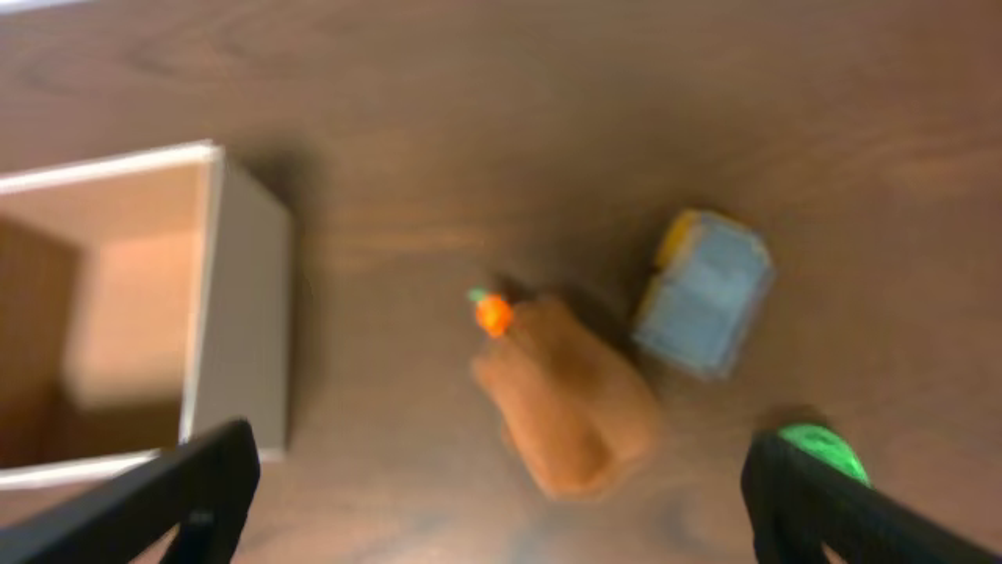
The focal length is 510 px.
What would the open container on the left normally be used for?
Holding or storing things

I'd like to know the width of the brown toy at (572, 390). Reply in plain English.
I'd estimate 9.7 centimetres.

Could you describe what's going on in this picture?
A blurry view looks down on a brown, wood-like surface, with two dark gripper fingers reaching in from the bottom corners. An open box with pale edges sits on the left, and a brown object with a small orange and green piece at its top lies near the middle. To the right are a grey-blue and yellow block-like item and a green round object.

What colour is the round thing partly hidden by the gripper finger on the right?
Bright green

